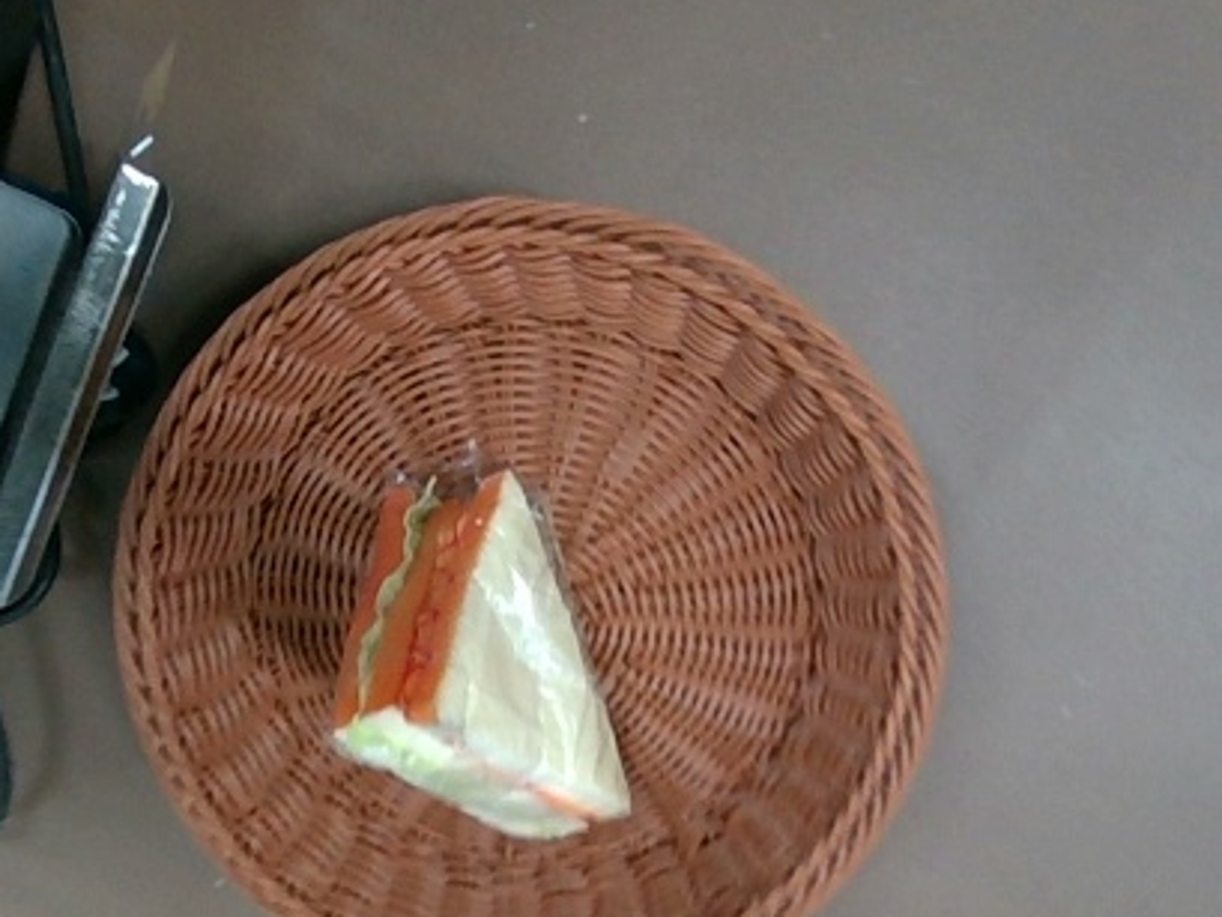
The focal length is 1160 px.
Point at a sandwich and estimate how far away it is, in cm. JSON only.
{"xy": [467, 691], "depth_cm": 34.2}
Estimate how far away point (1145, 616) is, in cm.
44.5
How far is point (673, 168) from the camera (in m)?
0.414
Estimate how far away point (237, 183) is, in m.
0.425
